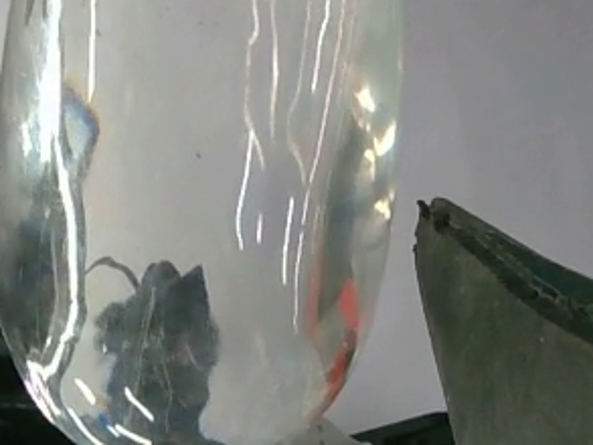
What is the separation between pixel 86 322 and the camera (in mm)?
118

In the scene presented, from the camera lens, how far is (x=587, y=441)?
0.09 metres

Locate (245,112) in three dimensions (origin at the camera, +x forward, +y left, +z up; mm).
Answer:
(106, 7, 15)

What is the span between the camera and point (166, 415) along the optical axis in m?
0.13

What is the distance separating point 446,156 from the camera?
77.9cm

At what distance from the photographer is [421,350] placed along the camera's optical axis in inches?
34.36

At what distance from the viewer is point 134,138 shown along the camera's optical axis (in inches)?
4.13

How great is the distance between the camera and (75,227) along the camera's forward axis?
0.366ft

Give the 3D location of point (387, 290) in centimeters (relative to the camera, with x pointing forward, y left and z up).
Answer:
(84.2, -9.2, -6.8)

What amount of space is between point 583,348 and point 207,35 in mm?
57

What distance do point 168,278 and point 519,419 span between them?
5.1 centimetres

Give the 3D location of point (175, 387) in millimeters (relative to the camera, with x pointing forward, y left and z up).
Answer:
(124, 19, -25)

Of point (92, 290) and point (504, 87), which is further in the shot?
point (504, 87)

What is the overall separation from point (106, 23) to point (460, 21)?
2.201 ft

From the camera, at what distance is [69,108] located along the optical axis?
0.342ft

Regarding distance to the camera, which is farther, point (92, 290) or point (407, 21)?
point (407, 21)

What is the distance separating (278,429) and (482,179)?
683 mm

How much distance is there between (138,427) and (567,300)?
6.7 centimetres

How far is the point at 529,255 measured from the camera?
0.396 feet

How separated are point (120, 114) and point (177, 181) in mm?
12
